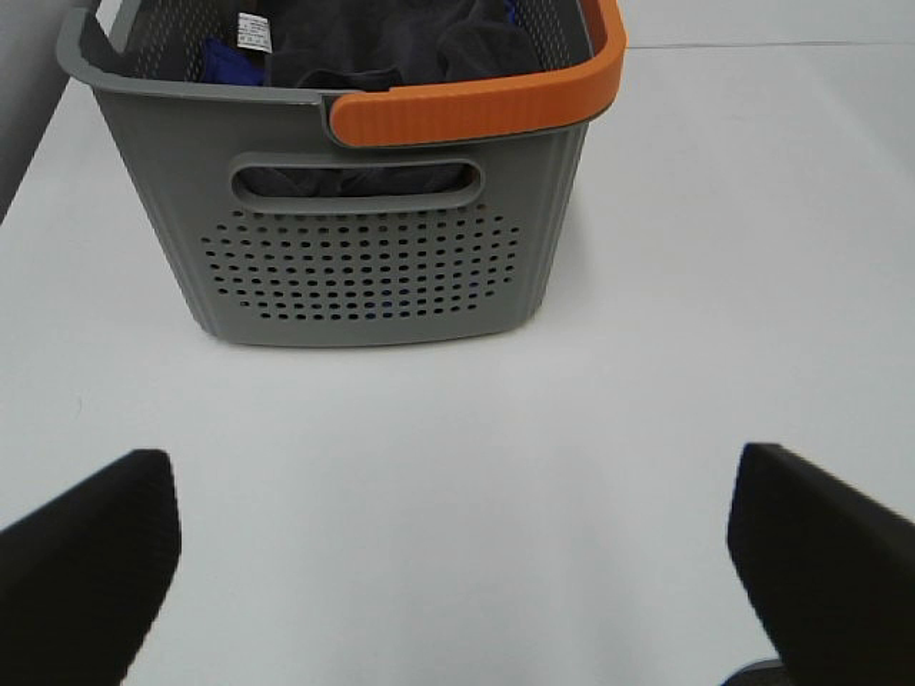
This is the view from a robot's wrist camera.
Q: hand lined up w/ the grey basket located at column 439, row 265 to within 3cm? Yes or no?
A: No.
Q: Compute the distance along the gripper's forward axis from the finger tips to the grey basket.
A: About 27.2cm.
